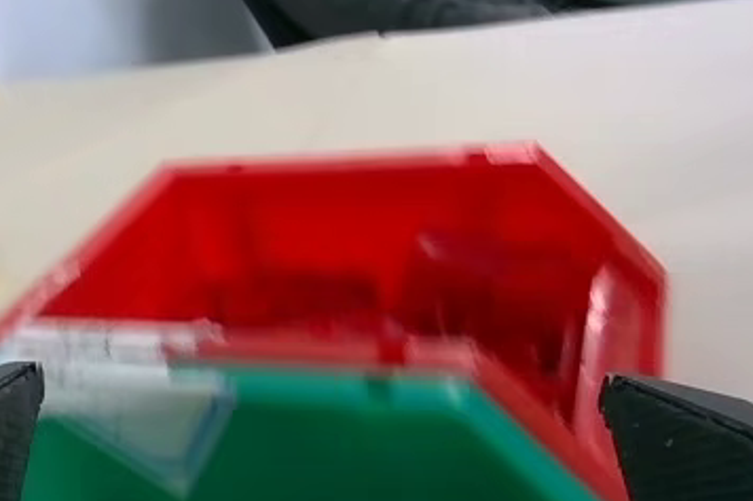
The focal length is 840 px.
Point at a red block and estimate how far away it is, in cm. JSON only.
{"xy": [474, 263], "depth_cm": 28.6}
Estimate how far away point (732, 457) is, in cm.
7.6
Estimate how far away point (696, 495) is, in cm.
8.2
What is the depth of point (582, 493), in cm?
16.8
